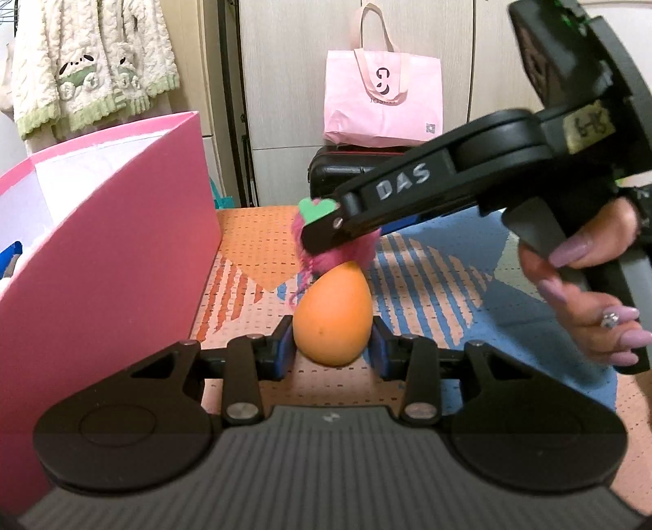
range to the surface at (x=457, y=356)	3.7 inches.
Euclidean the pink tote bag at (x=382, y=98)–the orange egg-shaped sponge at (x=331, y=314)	29.2 inches.
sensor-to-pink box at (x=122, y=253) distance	4.1 inches.
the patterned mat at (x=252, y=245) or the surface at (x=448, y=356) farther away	The patterned mat at (x=252, y=245).
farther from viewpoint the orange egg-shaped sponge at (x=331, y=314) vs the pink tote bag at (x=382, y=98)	The pink tote bag.
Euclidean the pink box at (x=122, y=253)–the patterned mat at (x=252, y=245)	5.6 inches.
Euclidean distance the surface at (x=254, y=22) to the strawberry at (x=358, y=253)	34.0 inches.
